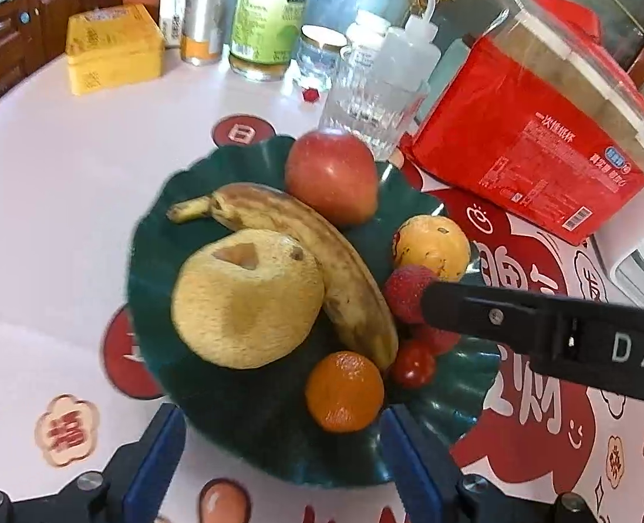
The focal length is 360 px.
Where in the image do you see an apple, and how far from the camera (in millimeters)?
(329, 176), 213 millimeters

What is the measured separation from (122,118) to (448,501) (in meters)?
0.354

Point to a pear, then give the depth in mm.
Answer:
(245, 302), 144 mm

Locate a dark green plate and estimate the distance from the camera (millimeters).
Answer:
(256, 408), 167 millimeters

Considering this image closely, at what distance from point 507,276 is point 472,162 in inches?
4.40

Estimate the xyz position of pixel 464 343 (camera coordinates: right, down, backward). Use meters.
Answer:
(0.098, 0.052, -0.228)

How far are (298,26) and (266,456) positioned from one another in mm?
394

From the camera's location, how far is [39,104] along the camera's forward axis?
0.268 meters

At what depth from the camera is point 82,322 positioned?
17.2 centimetres

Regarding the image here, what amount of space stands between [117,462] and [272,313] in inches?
3.52

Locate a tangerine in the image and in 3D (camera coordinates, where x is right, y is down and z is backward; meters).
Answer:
(344, 391), at (0.011, 0.060, -0.160)

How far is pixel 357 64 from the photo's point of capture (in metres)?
0.366

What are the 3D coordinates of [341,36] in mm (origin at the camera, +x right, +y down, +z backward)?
(30, -264, -362)

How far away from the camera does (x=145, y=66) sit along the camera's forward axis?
30.9cm

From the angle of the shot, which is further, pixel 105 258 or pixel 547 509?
pixel 105 258

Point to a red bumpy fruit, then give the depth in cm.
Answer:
[407, 290], 19.7 cm

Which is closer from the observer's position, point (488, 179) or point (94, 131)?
point (94, 131)

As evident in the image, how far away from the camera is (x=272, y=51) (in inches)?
13.50

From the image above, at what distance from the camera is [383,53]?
13.35 inches

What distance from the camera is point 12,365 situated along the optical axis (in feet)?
0.466

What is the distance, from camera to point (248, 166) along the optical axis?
25.0 cm

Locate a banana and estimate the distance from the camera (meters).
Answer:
[344,276], 0.194 meters

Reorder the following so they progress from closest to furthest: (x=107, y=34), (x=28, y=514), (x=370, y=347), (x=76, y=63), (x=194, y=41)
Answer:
(x=28, y=514)
(x=370, y=347)
(x=76, y=63)
(x=107, y=34)
(x=194, y=41)
